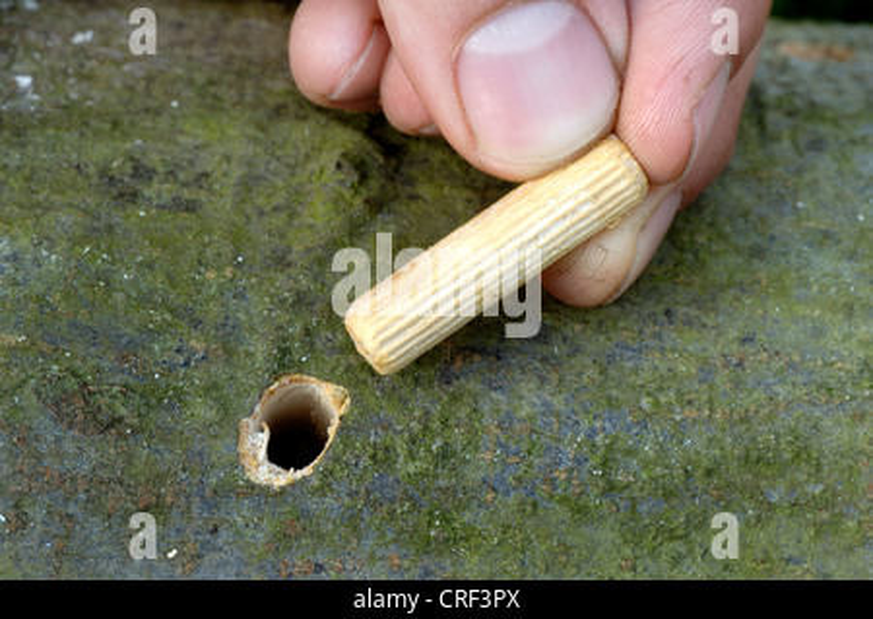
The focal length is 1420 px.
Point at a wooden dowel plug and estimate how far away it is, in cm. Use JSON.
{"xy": [493, 257], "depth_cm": 13.7}
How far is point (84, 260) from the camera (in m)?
0.144
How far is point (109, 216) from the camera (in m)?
0.148
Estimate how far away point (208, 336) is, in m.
0.141
